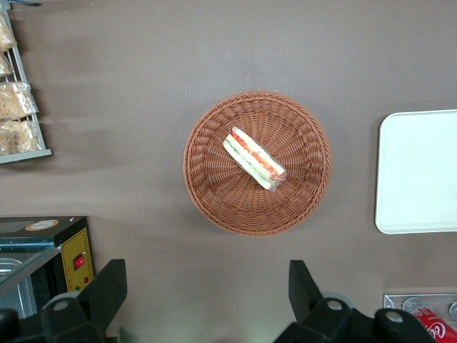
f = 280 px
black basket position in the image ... Not in frame
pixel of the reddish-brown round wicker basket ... (207, 193)
